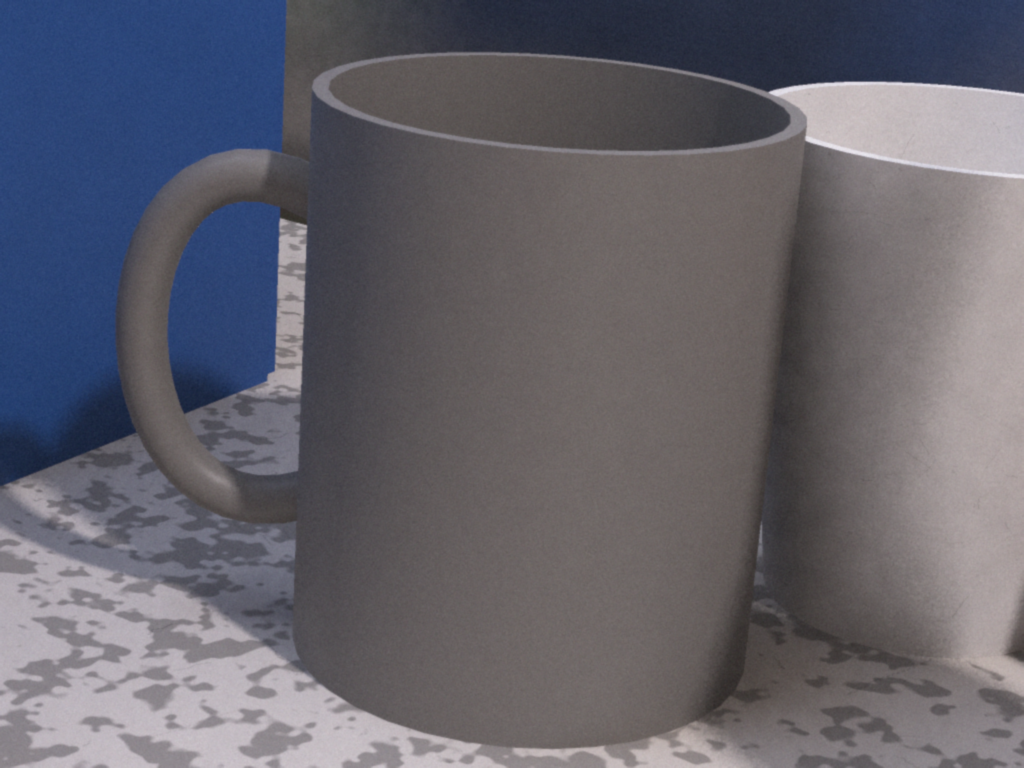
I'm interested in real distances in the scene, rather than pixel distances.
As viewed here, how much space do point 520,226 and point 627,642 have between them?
0.08m

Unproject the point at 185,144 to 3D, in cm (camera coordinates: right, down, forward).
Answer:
(-7.9, -5.8, 50.1)

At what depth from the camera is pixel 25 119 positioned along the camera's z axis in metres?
0.45

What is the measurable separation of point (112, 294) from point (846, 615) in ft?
0.62

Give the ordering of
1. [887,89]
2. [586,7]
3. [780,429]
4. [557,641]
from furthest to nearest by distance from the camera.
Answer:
1. [586,7]
2. [887,89]
3. [780,429]
4. [557,641]

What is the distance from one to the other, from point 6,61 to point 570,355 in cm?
16.5

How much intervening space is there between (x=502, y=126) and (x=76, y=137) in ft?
0.35

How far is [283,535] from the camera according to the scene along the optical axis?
45.6cm

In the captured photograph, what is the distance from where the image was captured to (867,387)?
1.312ft

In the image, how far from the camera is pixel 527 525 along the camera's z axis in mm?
359

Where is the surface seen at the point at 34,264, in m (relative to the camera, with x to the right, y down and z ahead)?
(-0.108, -0.027, 0.465)

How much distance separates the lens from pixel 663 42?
665 mm

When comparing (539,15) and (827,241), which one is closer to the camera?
(827,241)

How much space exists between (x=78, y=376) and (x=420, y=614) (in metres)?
0.15

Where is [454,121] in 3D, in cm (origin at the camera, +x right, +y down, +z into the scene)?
(-1.2, -5.4, 42.0)

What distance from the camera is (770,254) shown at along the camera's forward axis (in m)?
0.36

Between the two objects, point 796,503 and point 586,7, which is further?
point 586,7

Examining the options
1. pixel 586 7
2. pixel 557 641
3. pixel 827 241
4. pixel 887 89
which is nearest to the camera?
pixel 557 641

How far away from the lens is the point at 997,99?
1.493 feet

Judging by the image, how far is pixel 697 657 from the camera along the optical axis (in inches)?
15.04

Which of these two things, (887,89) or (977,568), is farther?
(887,89)

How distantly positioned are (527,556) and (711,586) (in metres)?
0.04

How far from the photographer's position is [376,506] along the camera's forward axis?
36.9 centimetres
